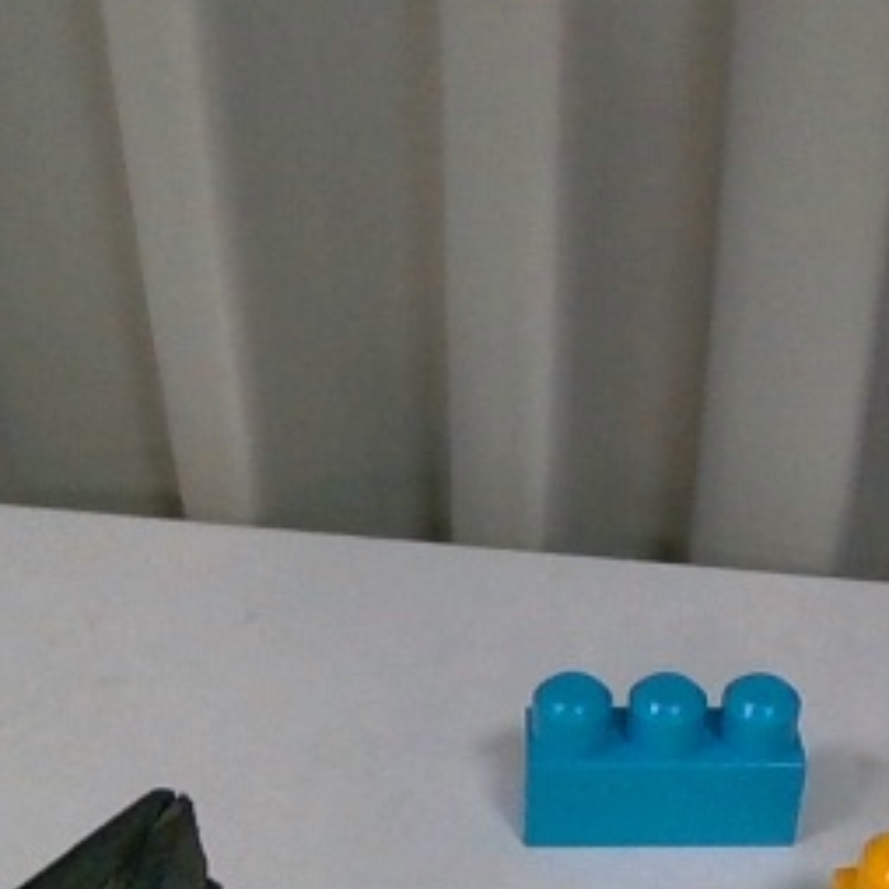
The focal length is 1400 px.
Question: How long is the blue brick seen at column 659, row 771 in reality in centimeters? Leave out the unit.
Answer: 9.5

